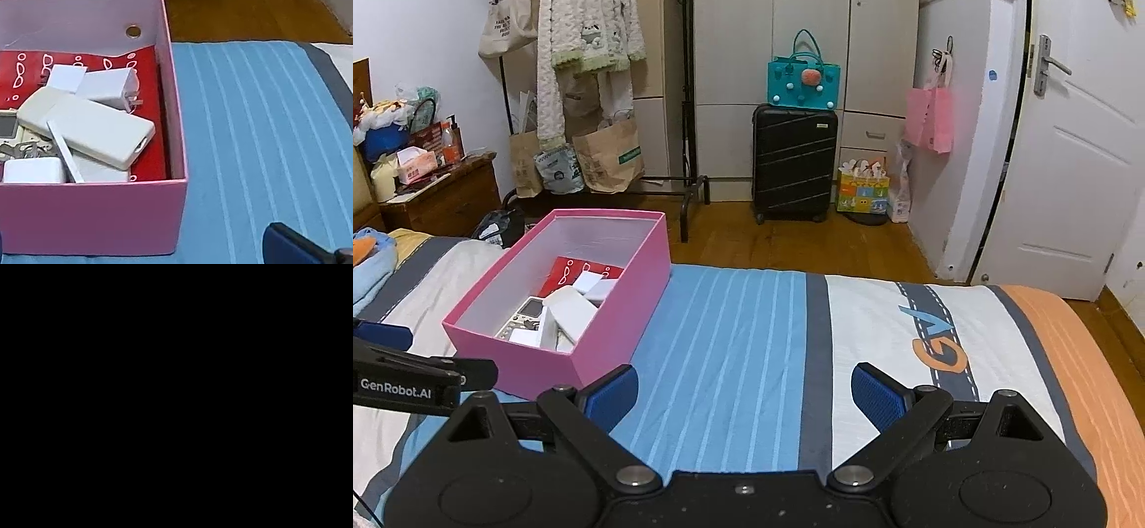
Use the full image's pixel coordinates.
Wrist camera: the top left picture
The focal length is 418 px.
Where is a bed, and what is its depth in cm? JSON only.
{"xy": [262, 132], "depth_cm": 43.8}
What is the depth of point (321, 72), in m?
0.509
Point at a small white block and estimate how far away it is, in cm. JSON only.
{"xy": [33, 171], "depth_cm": 35.1}
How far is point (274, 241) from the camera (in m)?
0.128
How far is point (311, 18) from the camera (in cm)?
143.9
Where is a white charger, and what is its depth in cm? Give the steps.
Location: (105, 90)
Edge pixels: (83, 75), (138, 93)
Size in the image = sqrt((138 - 83)^2 + (93 - 75)^2) = 58 px
True size: about 6.4 cm
Depth = focal length * true size / size in the image = 418 * 6.4 / 58 = 46.1 cm
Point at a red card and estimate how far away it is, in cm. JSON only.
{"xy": [22, 71], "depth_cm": 49.0}
